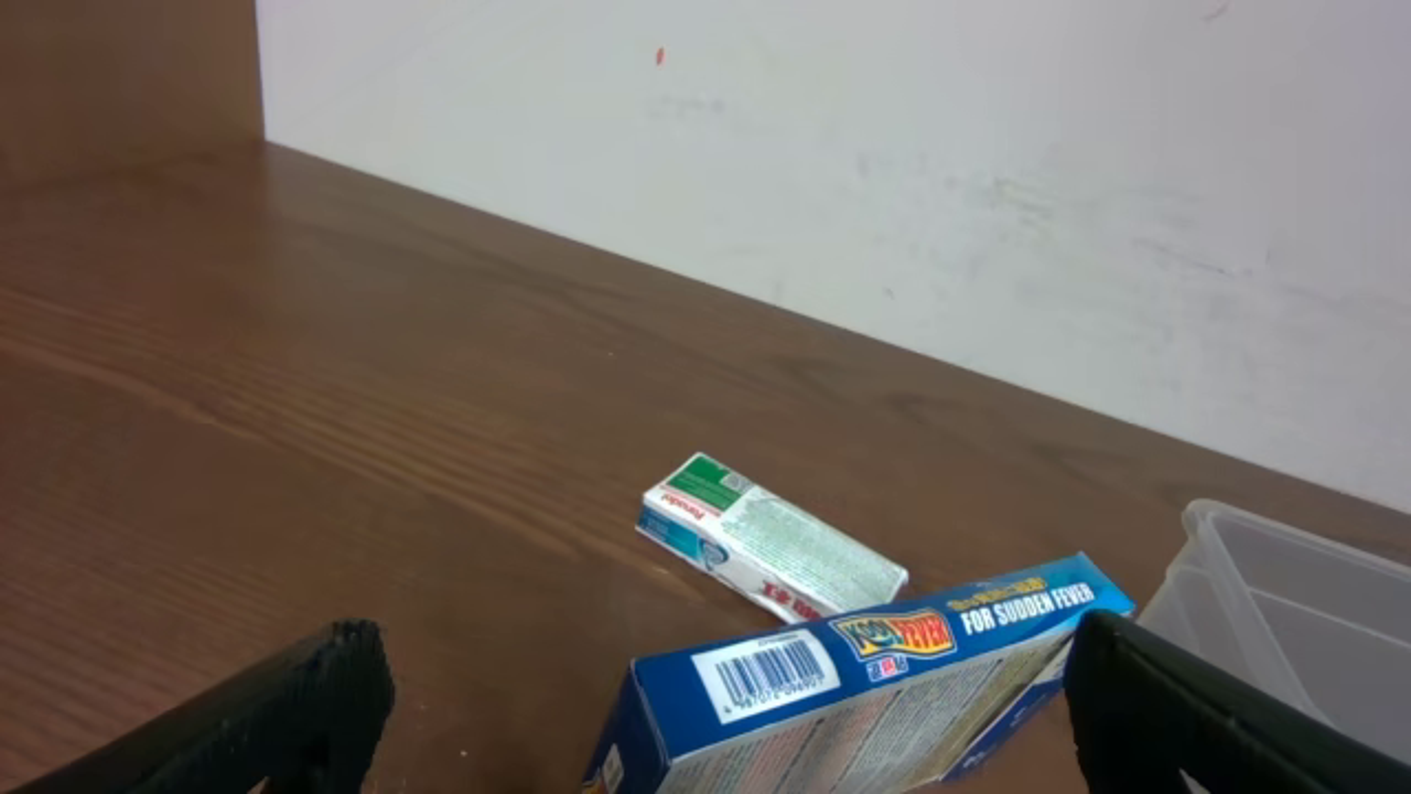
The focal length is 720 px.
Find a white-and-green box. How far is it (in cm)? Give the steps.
Position in the image: (770, 541)
Edges: (744, 593), (795, 505)
Size in pixels = sqrt((795 - 744)^2 + (593 - 505)^2) = 102 px
Actual size: about 5.0 cm
Distance from the camera = focal length * actual size / size in pixels = 720 * 5.0 / 102 = 35.3 cm
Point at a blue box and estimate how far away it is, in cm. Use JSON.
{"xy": [885, 684], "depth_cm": 18.0}
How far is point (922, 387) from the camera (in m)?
0.566
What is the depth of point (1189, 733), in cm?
7.1
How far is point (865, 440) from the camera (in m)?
0.477
